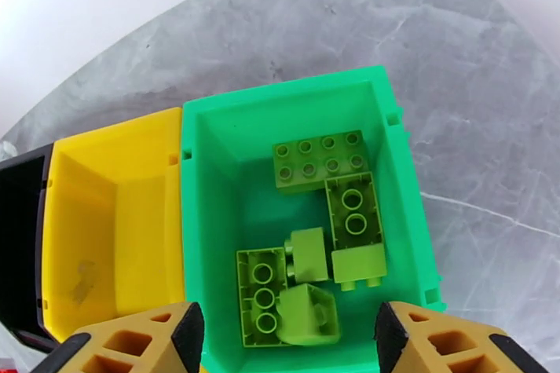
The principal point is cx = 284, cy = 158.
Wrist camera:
Express the dozen light-green bricks's location in a fingertip-centered frame whose axes match the camera (x right, y down, z forward). Units: mm. 21, -45, 130
